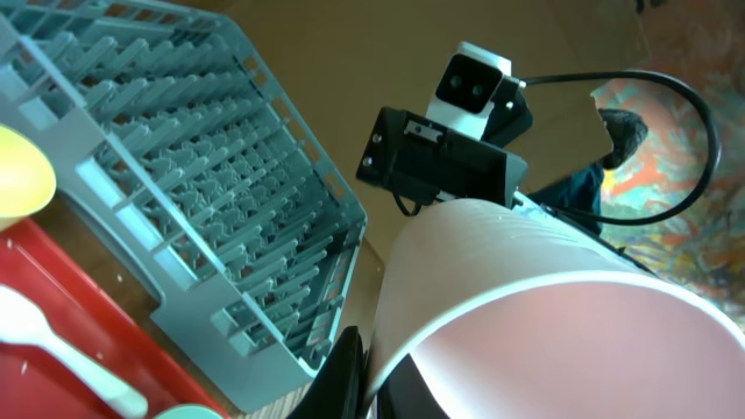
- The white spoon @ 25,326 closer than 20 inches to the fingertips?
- Yes
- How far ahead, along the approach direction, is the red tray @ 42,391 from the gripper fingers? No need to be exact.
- 12 centimetres
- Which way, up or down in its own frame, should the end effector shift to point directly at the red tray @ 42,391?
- Down
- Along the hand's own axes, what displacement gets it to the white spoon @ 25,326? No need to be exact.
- 26 centimetres left, 13 centimetres down, 14 centimetres forward
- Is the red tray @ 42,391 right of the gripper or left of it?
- Left
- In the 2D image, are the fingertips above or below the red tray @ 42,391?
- Above
